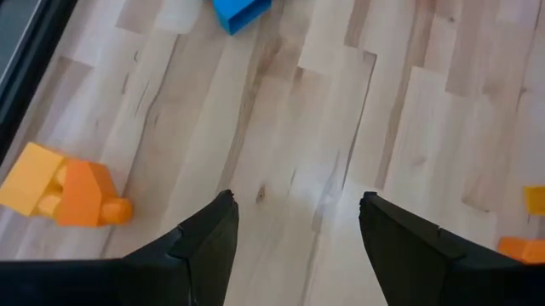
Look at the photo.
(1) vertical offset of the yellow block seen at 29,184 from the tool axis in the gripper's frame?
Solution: You'd move 5.9 cm down.
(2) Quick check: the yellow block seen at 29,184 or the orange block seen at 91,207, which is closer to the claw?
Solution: The orange block is the nearer one.
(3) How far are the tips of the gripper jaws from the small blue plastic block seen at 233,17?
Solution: 27.5 cm away.
